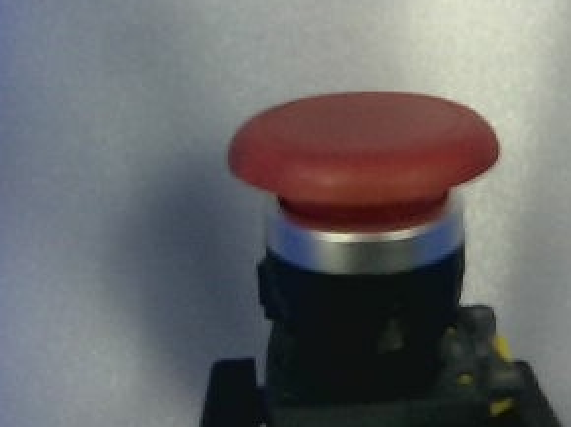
**Range to the red button seen at (349, 160) (inches)?**
Its depth is about 5.1 inches.

**Can u tell how long the red button seen at (349, 160) is
Answer in inches.**
My estimate is 1.6 inches.

